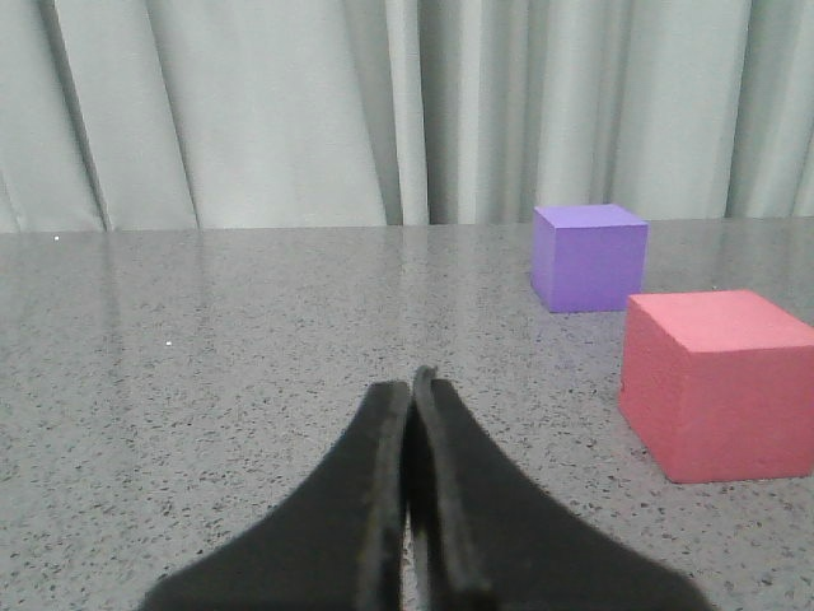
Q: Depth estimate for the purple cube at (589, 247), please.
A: Estimated at 40.6cm.
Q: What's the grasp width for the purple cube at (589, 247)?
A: roughly 7.5cm
